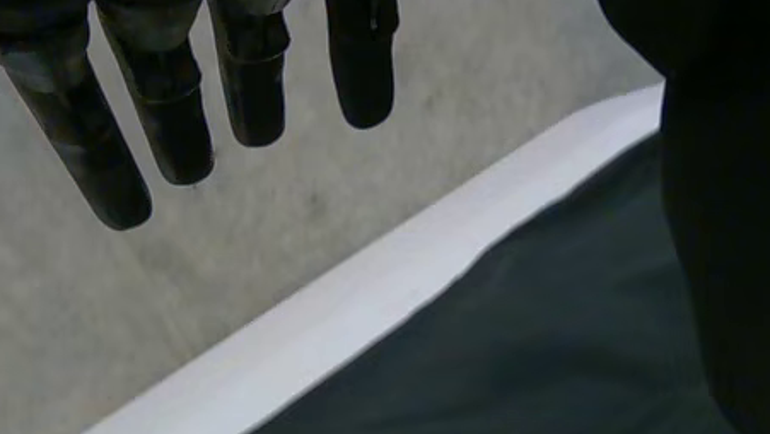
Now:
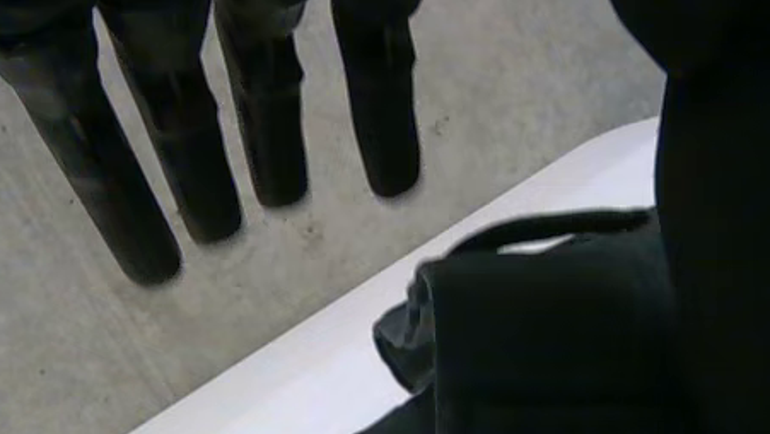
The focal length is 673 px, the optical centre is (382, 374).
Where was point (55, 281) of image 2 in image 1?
[84, 247]
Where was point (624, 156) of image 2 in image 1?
[603, 128]
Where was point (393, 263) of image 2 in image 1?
[390, 231]
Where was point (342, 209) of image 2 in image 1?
[343, 180]
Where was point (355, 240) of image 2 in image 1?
[356, 208]
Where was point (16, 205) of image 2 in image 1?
[47, 178]
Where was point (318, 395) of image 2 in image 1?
[330, 344]
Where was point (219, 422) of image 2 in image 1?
[239, 372]
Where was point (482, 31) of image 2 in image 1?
[471, 10]
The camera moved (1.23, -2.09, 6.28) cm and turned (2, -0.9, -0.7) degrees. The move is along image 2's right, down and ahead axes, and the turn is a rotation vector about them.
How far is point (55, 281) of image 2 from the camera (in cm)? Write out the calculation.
Match in image 1: (84, 247)
Lens distortion: small
Without the rotation = (84, 247) rotated by (-2, 0.9, 0.7) degrees = (100, 268)
Parallax in x = 100 − 55 = 45 px
Pixels from centre = 100 − 382 = -282 px
Depth = (focal length × move right − pixels from centre × move ahead) / parallax = (673 × 1.23 − (-282) × 6.28) / 45 = (827.79 − (-1770.96)) / 45 = 2598.75 / 45 = 57.8 cm
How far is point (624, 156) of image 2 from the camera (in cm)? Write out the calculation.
Match in image 1: (603, 128)
Lens distortion: small
Without the rotation = (603, 128) rotated by (-2, 0.9, 0.7) degrees = (615, 156)
Parallax in x = 615 − 624 = -9 px, too small to triangulate
Estimated depth ≈ 69.9 cm
